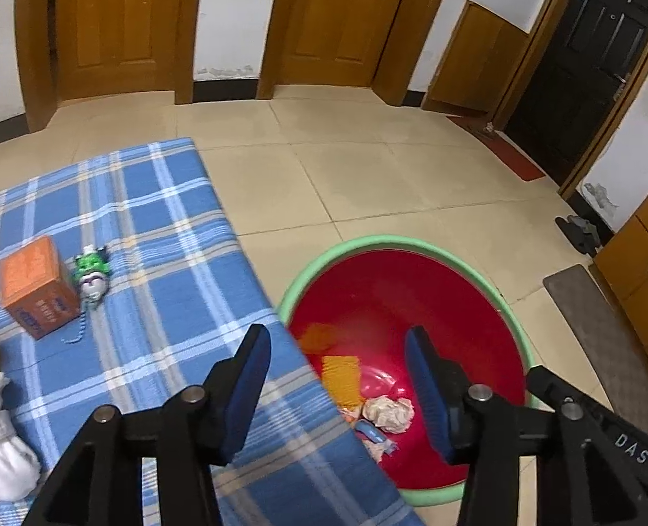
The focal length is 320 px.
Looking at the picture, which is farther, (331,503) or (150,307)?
(150,307)

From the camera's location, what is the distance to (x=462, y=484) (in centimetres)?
17.4

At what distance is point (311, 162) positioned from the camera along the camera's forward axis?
4.280 ft

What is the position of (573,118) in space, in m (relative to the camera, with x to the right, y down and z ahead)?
(1.822, -1.046, 1.648)

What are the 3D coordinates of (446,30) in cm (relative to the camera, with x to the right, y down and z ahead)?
(76.6, -148.2, 154.6)

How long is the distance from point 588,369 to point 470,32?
81.47 inches

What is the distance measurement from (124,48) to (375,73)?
1.666 m

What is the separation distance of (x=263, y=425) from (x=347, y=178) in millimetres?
1205

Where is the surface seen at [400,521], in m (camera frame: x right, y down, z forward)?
(0.042, 0.154, 0.141)

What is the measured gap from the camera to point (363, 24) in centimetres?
162.8

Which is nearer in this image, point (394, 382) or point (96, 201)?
point (96, 201)

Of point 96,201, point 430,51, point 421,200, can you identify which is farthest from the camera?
point 430,51

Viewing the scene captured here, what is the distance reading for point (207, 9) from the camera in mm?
1073

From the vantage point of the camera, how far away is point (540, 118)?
6.307 ft

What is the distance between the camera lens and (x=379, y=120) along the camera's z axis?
172.7 cm

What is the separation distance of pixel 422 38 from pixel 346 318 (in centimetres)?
194.2

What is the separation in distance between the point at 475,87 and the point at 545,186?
0.916 meters

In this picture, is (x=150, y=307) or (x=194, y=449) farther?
(x=150, y=307)

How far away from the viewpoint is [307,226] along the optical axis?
1.064m

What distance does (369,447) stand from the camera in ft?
1.258

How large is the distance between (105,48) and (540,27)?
292.2 cm

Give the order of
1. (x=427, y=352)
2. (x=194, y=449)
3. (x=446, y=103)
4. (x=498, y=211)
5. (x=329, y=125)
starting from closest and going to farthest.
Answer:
(x=194, y=449)
(x=427, y=352)
(x=498, y=211)
(x=329, y=125)
(x=446, y=103)

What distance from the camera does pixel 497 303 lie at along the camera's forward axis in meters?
0.297
